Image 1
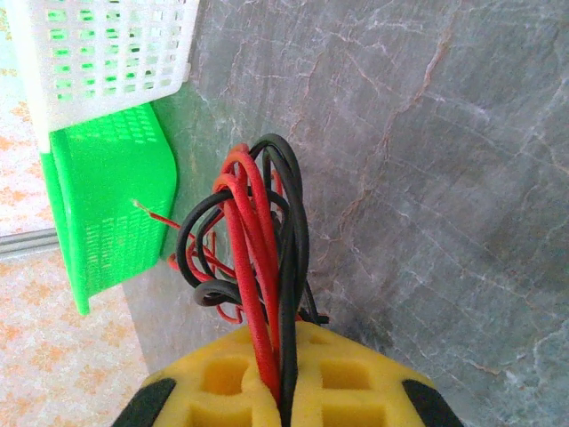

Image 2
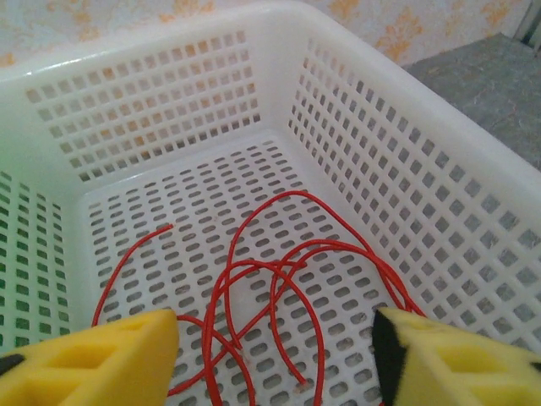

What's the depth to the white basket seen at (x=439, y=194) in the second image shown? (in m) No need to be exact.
0.18 m

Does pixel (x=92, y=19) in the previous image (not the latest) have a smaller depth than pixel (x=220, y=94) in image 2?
yes

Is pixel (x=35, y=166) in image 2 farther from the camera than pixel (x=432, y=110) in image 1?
yes

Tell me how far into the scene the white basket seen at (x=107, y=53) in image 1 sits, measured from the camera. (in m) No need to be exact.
0.20 m

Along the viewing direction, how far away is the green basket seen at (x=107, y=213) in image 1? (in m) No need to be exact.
0.28 m

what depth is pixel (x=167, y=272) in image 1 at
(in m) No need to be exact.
0.42 m

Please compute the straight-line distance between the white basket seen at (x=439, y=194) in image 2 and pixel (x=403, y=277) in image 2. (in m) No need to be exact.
0.06 m

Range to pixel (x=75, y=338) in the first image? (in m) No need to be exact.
0.72 m

